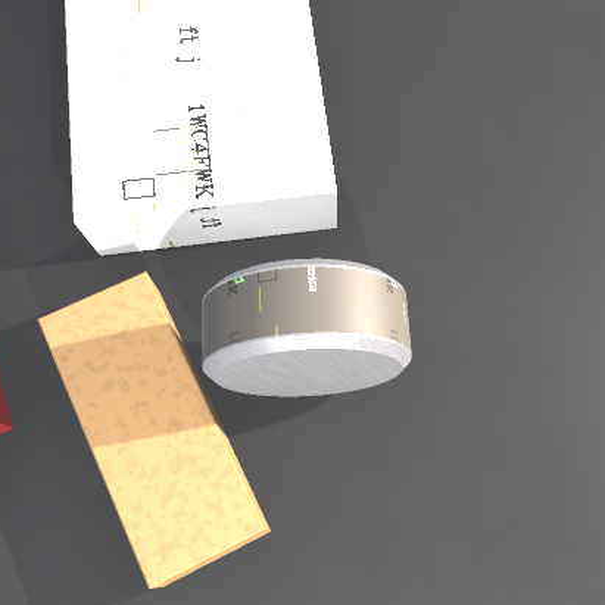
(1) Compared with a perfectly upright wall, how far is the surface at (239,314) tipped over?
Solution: 56 degrees
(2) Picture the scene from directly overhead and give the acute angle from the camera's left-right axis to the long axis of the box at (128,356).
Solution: 64 degrees
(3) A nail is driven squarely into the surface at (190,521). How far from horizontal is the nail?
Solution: 90 degrees
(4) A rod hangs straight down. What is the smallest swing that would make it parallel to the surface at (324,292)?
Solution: 79 degrees
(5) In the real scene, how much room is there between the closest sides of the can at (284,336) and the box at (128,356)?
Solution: 0.8 centimetres
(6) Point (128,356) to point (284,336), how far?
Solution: 9.2 centimetres
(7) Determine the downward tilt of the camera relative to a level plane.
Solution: 70 degrees
